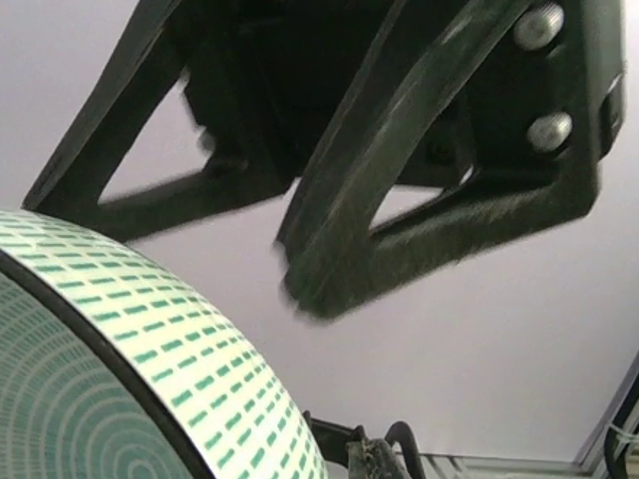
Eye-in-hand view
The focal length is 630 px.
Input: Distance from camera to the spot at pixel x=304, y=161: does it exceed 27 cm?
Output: no
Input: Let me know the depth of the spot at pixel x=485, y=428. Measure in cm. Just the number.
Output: 73.2
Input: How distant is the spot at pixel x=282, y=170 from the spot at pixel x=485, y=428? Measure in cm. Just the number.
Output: 63.8
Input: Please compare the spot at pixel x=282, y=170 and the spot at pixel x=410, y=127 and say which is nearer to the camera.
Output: spot at pixel x=410, y=127
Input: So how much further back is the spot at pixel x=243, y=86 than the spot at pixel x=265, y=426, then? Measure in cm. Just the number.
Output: 8.7
